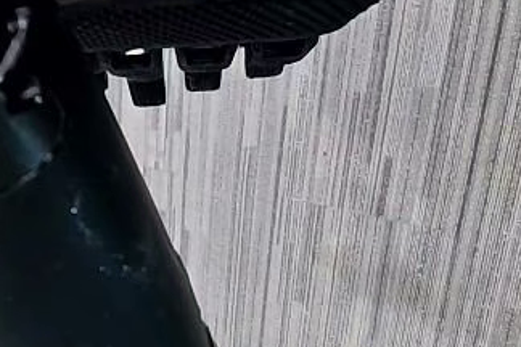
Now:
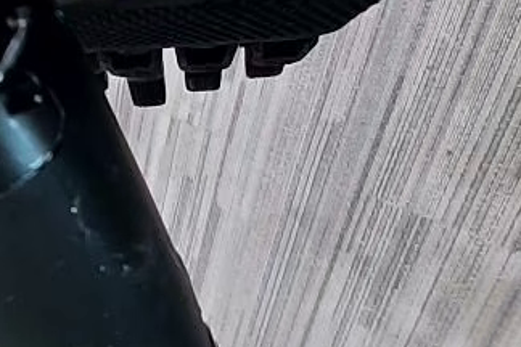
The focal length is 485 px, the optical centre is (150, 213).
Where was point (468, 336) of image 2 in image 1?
[366, 290]
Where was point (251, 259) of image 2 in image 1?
[216, 268]
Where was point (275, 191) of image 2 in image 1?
[223, 208]
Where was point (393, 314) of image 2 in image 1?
[315, 286]
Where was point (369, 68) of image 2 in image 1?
[265, 101]
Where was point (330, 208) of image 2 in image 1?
[260, 212]
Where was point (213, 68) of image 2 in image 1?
on the gripper
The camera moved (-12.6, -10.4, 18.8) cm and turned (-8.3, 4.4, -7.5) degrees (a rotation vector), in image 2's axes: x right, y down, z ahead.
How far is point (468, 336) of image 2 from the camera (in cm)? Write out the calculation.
In image 1: (366, 290)
Lens distortion: small
Corrected for the turn = (366, 290) rotated by (8.3, -4.4, 7.5) degrees = (313, 242)
Parallax in x = 313 - 468 = -155 px
Pixels from centre = 313 - 150 = 163 px
Depth = (focal length · move right - pixels from centre · move ahead) / parallax = (485 · (-12.6) - 163 · 18.8) / (-155) = (-6111 - 3064.4) / (-155) = -9175.4 / (-155) = 59.2 cm
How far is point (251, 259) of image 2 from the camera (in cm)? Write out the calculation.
In image 1: (216, 268)
Lens distortion: small
Corrected for the turn = (216, 268) rotated by (8.3, -4.4, 7.5) degrees = (175, 203)
Parallax in x = 175 - 251 = -76 px
Pixels from centre = 175 - 150 = 25 px
Depth = (focal length · move right - pixels from centre · move ahead) / parallax = (485 · (-12.6) - 25 · 18.8) / (-76) = (-6111 - 470) / (-76) = -6581 / (-76) = 86.6 cm
